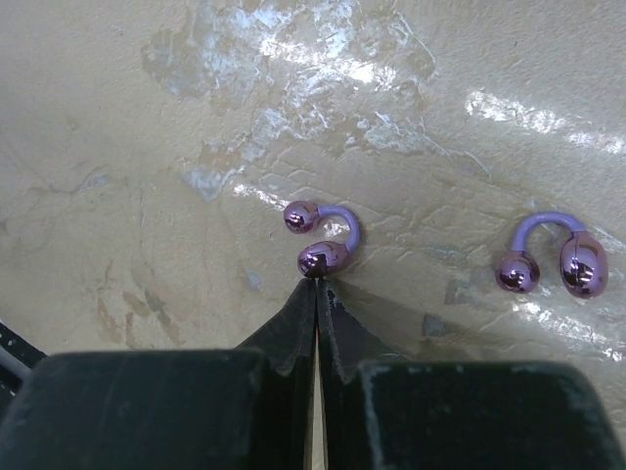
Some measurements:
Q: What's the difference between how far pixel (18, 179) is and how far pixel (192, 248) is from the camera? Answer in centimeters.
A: 4 centimetres
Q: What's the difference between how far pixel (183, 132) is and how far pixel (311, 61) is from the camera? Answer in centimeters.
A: 3 centimetres
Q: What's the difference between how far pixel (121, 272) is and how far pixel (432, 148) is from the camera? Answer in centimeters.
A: 7 centimetres
